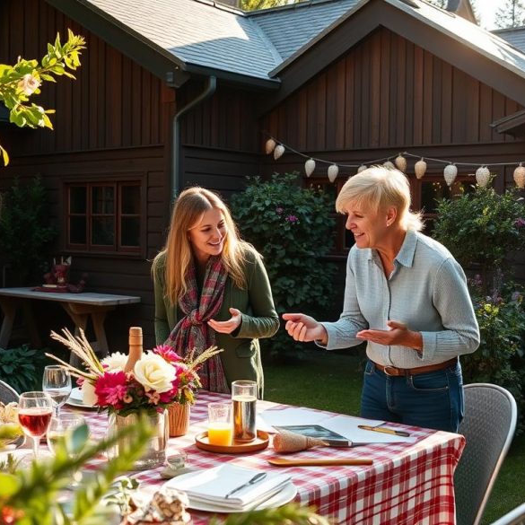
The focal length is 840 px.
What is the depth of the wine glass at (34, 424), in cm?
228.7
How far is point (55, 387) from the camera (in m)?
2.717
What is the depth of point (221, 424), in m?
2.590
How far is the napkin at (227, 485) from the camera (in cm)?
208.8
